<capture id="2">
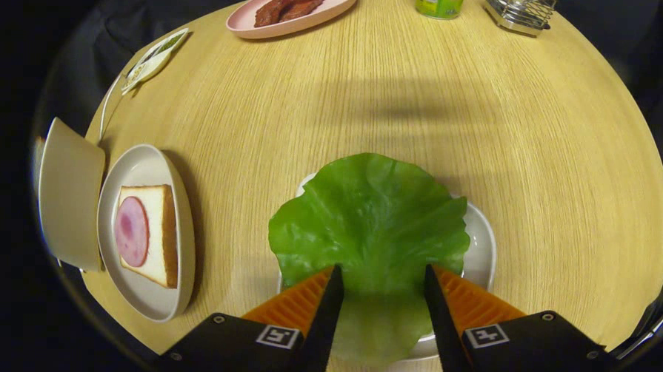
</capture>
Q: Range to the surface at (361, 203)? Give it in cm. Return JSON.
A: {"estimate_cm": 14.2}
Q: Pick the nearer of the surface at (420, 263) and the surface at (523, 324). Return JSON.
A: {"estimate": "surface at (523, 324)"}
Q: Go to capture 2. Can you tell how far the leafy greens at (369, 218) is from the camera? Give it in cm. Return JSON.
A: {"estimate_cm": 13.8}
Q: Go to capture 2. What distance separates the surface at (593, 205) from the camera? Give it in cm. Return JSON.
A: {"estimate_cm": 11.8}
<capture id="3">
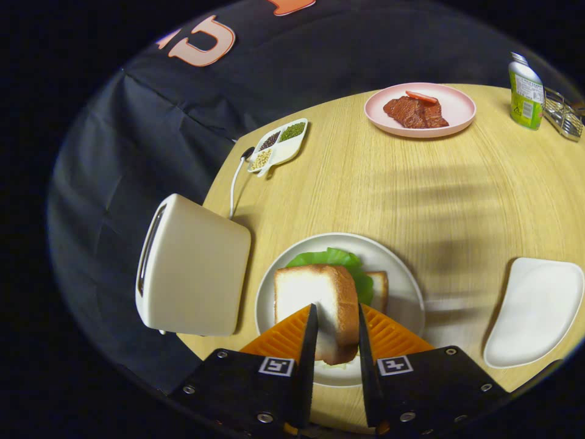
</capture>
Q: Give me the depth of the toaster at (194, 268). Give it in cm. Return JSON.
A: {"estimate_cm": 23.7}
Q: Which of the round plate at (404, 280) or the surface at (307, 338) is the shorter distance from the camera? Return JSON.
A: {"estimate": "surface at (307, 338)"}
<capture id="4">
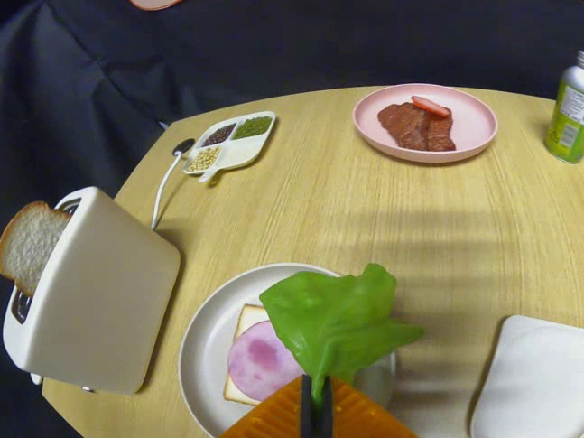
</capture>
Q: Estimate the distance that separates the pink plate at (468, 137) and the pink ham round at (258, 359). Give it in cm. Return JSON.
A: {"estimate_cm": 39.6}
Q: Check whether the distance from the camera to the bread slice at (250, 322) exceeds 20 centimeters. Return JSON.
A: {"estimate": true}
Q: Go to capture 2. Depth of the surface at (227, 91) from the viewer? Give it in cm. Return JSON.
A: {"estimate_cm": 24.4}
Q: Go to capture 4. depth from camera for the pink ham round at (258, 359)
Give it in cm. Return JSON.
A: {"estimate_cm": 21.9}
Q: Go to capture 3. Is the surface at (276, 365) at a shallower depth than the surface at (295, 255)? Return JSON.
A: {"estimate": true}
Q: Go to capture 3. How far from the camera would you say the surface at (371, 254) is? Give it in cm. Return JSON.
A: {"estimate_cm": 19.3}
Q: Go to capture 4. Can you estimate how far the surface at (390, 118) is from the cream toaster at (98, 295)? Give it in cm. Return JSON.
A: {"estimate_cm": 43.5}
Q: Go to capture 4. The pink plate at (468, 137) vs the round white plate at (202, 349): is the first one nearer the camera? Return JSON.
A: {"estimate": false}
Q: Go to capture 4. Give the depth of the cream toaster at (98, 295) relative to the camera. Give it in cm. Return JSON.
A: {"estimate_cm": 23.0}
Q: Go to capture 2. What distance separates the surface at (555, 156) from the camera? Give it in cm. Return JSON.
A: {"estimate_cm": 14.2}
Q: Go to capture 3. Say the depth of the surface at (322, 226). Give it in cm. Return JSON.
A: {"estimate_cm": 27.2}
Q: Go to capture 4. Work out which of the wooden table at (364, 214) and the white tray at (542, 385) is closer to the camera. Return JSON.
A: {"estimate": "white tray"}
